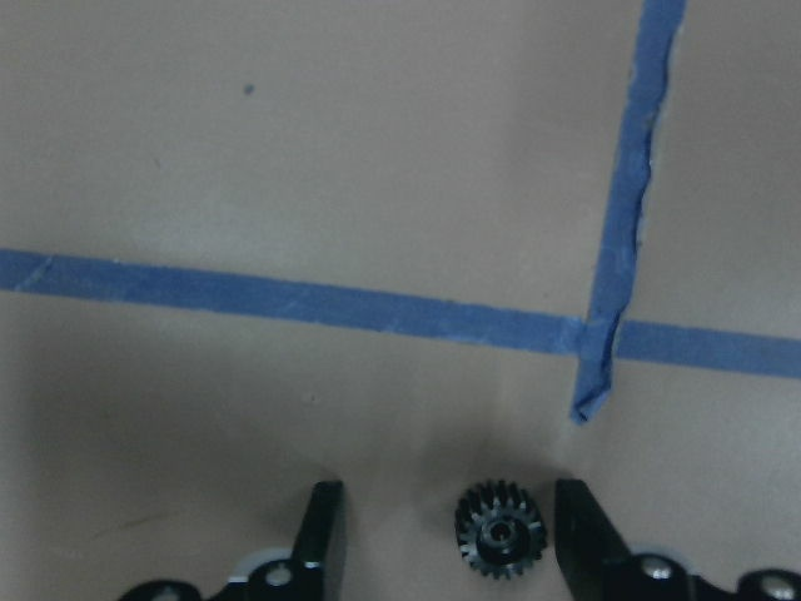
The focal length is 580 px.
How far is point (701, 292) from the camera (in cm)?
14.4
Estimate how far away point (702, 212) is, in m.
0.141
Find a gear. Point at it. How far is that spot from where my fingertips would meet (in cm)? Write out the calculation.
Where the fingertips would meet: at (448, 511), depth ~ 16.0 cm
Gear: at (498, 522), depth ~ 14.5 cm
Forward = object depth - fingertip depth = 14.5 - 16.0 = -1.5 cm
Right of the fingertips ~ 1.1 cm
Down from the fingertips ~ -0.2 cm
Total distance = sqrt(forward**2 + right**2 + down**2) = sqrt((-1.5)**2 + 1.1**2 + (-0.2)**2) = 1.9 cm
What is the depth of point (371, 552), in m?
0.154
